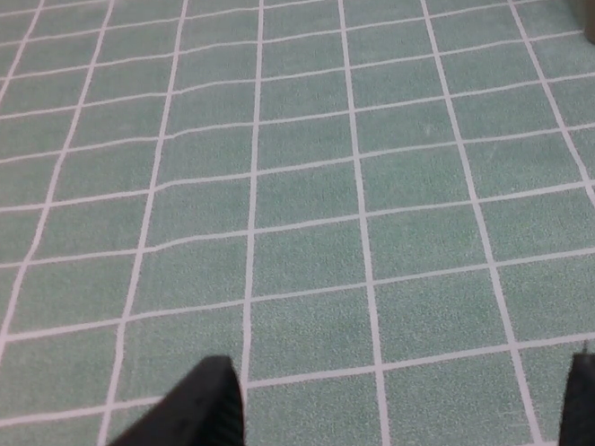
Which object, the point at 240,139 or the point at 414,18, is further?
the point at 414,18

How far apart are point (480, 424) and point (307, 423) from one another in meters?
0.057

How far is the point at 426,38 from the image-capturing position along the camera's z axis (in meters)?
0.436

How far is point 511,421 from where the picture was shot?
0.844ft

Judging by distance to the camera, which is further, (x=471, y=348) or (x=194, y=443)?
(x=471, y=348)

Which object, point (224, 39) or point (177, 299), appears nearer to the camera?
point (177, 299)

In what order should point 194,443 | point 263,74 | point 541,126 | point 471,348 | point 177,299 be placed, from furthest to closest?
point 263,74, point 541,126, point 177,299, point 471,348, point 194,443

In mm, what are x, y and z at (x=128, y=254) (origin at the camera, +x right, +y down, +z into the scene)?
(-70, 13, 348)

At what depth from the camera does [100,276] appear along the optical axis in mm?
341

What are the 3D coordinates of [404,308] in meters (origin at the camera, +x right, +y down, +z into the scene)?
(0.040, 0.032, 0.300)

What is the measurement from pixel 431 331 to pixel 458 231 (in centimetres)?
5.2

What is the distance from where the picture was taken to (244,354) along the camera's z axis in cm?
29.7

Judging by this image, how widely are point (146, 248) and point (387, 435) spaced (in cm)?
14.0

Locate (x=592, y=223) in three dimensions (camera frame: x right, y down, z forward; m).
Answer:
(0.118, 0.000, 0.313)

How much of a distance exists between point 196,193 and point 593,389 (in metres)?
0.286

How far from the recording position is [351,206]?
346 millimetres

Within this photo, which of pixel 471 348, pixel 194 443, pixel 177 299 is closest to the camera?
pixel 194 443

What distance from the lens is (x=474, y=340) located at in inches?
11.14

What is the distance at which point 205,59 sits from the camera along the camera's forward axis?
0.458 metres

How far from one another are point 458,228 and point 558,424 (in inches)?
3.81

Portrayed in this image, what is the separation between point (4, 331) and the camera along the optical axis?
1.077ft

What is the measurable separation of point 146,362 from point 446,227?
0.127 meters

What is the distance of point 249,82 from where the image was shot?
1.422 ft
